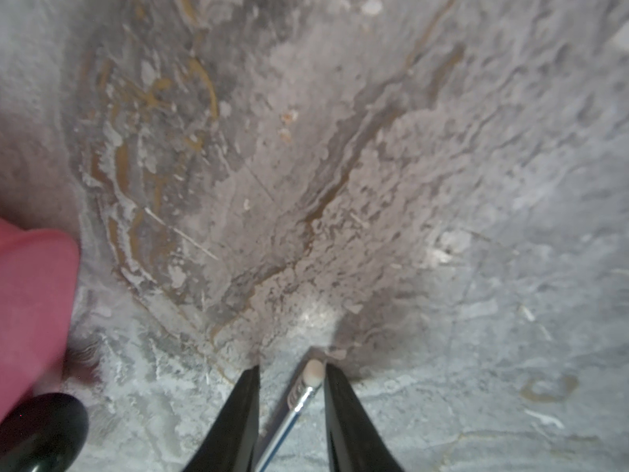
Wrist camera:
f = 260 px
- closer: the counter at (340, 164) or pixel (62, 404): counter at (340, 164)
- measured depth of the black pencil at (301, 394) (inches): 3.9
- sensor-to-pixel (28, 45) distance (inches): 2.4
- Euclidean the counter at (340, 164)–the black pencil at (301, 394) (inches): 3.2
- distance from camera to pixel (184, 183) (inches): 2.9
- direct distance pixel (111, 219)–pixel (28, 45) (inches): 1.8
